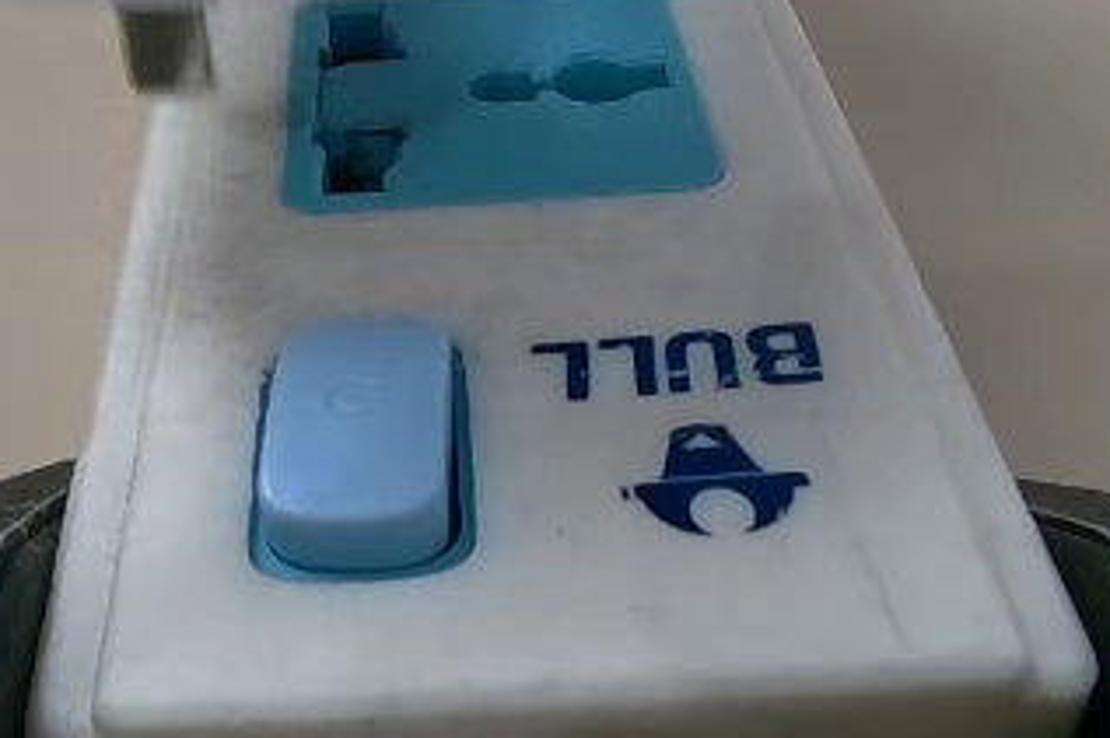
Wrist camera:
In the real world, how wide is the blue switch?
1.1 cm
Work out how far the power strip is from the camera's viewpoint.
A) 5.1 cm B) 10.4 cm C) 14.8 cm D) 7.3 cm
D
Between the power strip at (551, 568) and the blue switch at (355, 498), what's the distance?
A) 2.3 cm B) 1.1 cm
B
